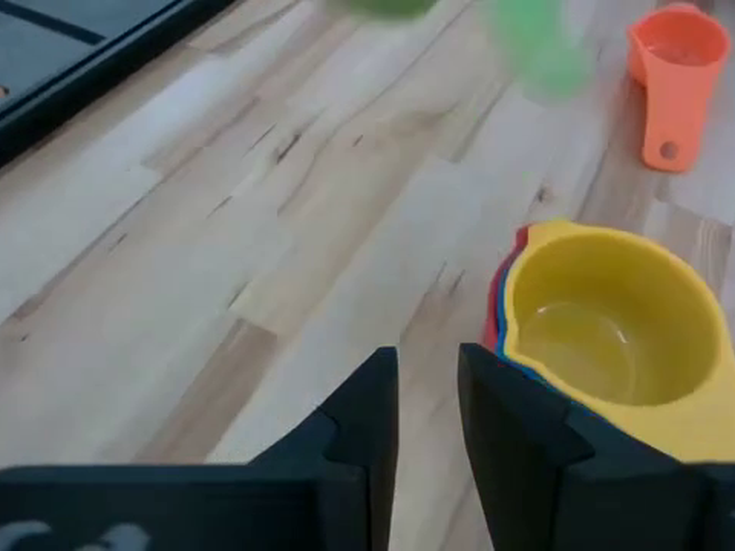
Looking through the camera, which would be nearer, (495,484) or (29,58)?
(495,484)

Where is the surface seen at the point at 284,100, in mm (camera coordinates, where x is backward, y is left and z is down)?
(-348, 58, -122)

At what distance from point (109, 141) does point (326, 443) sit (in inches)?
12.93

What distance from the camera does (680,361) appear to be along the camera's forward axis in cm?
18.0

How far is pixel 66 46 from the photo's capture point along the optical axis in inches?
81.49

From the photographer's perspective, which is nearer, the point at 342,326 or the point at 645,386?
the point at 645,386

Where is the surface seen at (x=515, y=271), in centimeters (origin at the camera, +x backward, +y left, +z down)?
(-18.4, -5.5, -0.1)

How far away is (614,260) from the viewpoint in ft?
0.645

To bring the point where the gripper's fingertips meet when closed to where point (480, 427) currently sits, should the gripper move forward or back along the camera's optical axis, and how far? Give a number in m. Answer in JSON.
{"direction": "back", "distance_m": 0.024}

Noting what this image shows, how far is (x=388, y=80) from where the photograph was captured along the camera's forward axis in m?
0.359

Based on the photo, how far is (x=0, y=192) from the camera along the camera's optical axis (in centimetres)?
30.2

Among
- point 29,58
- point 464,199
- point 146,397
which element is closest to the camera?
point 146,397

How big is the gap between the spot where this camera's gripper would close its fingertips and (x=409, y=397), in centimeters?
11.7

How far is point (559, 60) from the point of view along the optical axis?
0.368 meters

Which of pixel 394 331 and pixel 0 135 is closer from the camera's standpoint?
pixel 394 331

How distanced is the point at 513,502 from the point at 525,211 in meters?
0.232

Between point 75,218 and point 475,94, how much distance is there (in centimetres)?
26.8

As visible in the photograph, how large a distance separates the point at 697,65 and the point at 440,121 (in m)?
0.180

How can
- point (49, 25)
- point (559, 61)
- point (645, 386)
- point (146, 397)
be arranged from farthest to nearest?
point (49, 25) → point (559, 61) → point (146, 397) → point (645, 386)

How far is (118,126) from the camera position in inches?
13.22

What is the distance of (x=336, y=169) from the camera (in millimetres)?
306

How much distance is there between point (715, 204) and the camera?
0.923 ft

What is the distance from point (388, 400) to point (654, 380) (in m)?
0.158

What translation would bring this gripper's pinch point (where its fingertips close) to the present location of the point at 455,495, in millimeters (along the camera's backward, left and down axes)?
(-88, -22, 68)

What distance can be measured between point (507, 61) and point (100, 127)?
292mm

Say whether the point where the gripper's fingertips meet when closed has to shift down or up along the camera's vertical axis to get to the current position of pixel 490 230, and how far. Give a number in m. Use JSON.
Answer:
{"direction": "up", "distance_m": 0.045}

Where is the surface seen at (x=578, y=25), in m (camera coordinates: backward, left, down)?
(-0.395, -0.170, -0.202)
